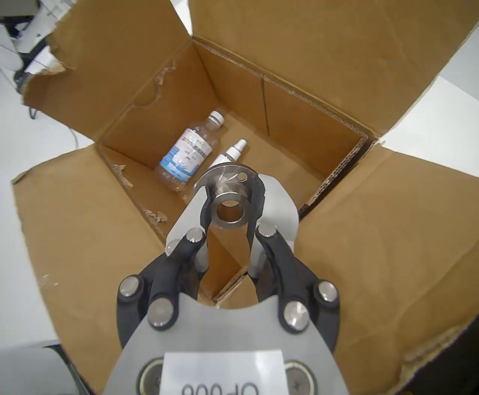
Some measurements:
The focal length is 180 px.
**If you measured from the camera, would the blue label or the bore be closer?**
The bore

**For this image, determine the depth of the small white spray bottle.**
352 millimetres

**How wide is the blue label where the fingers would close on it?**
61 millimetres

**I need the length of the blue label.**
90 millimetres

